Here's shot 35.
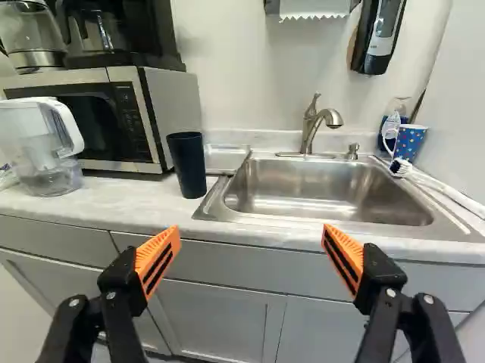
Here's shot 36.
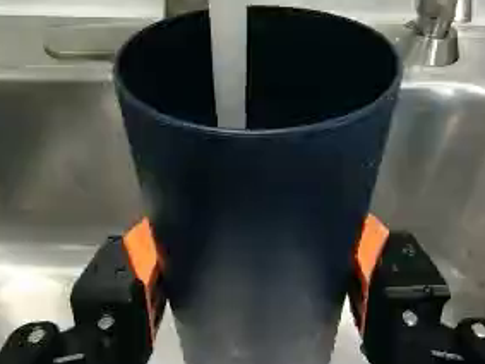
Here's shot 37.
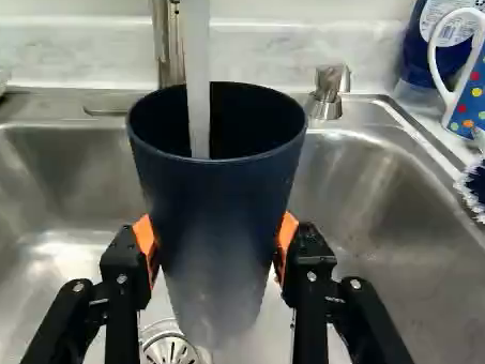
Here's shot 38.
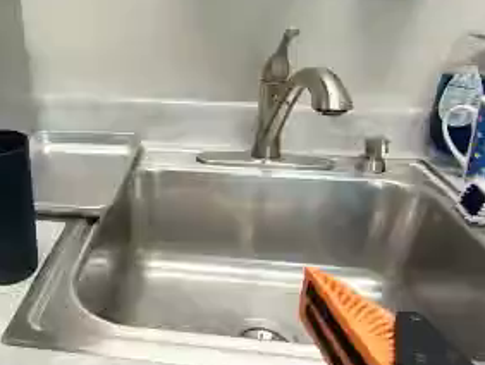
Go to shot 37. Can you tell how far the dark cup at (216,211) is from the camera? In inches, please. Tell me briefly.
It's roughly 3.4 in from the lens.
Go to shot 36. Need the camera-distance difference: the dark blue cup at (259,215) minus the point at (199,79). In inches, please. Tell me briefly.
Approximately -1.7 in.
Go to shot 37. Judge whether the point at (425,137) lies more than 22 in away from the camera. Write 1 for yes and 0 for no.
0
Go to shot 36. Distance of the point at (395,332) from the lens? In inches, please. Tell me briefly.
About 4.8 in.
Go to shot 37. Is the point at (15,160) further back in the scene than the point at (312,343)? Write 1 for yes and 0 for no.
1
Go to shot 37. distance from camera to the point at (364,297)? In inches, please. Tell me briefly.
About 4.7 in from the camera.
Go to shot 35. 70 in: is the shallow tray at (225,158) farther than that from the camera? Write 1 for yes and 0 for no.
0
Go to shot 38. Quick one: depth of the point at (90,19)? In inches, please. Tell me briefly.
30.6 in, roughly.
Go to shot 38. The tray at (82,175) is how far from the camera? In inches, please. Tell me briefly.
Approximately 27.2 in.
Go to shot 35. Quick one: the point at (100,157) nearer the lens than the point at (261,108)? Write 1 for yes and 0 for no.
1
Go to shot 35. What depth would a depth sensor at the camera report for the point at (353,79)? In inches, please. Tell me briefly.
About 28.4 in from the camera.
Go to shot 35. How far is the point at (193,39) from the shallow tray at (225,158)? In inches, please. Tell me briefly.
The distance is about 20.2 in.
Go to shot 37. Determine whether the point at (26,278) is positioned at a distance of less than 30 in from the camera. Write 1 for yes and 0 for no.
1
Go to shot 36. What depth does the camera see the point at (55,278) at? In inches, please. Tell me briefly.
About 16.0 in from the camera.
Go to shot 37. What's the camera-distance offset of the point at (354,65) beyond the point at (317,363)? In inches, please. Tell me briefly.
Looks like 11.8 in.
